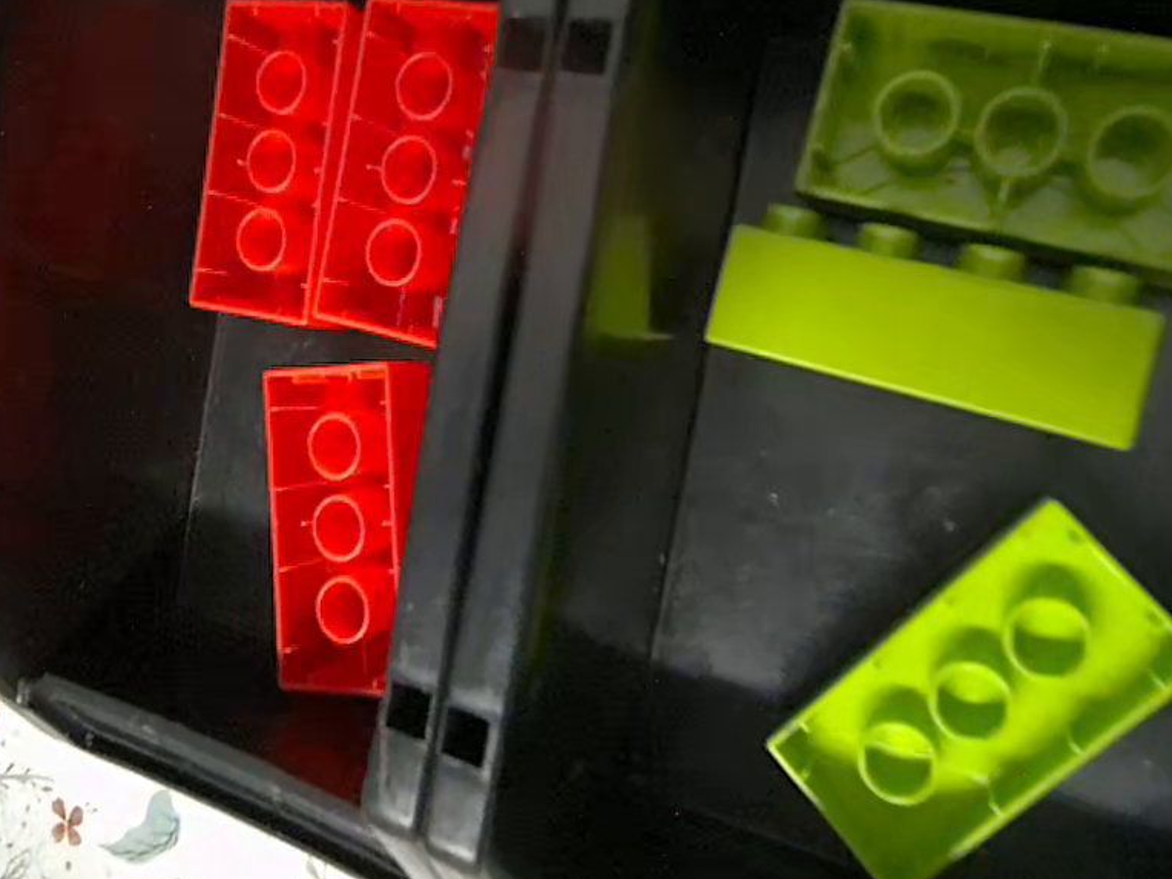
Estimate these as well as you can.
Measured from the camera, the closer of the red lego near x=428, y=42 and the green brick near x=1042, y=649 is the green brick.
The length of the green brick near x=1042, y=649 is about 0.063 m.
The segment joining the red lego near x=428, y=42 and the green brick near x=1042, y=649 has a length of 0.153 m.
